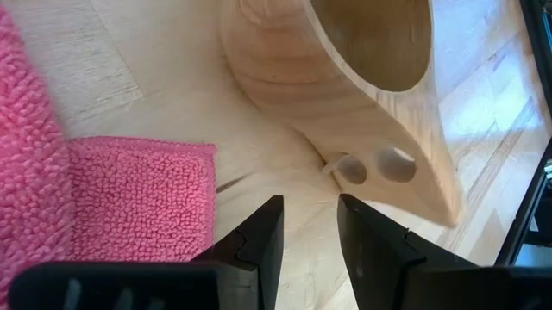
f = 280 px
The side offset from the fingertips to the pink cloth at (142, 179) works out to 0.063 metres left.
